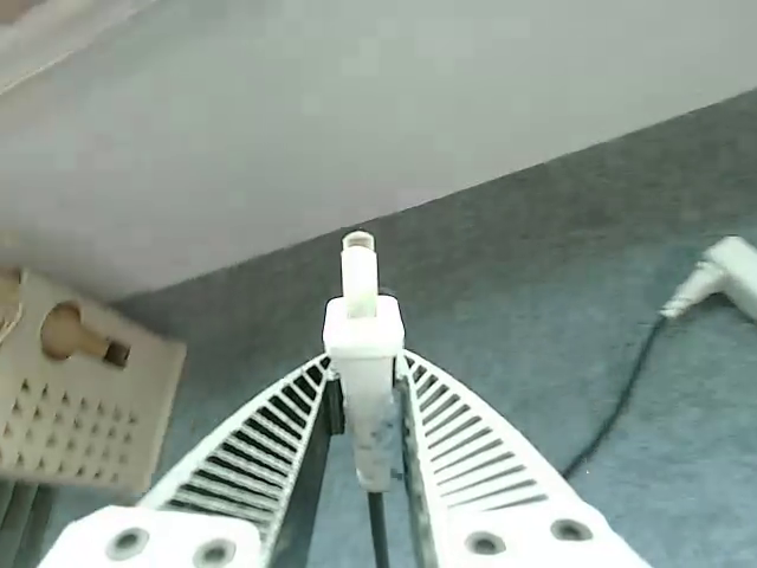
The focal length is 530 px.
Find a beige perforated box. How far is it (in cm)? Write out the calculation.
Position in the image: (71, 404)
Edge pixels: (70, 483), (94, 302)
Apparent size = sqrt((94 - 70)^2 + (483 - 302)^2) = 183 px
True size ≈ 13.1 cm
Distance = focal length * true size / apparent size = 530 * 13.1 / 183 = 37.9 cm
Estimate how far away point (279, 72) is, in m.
0.34
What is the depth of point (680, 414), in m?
0.30
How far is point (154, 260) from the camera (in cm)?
50.3
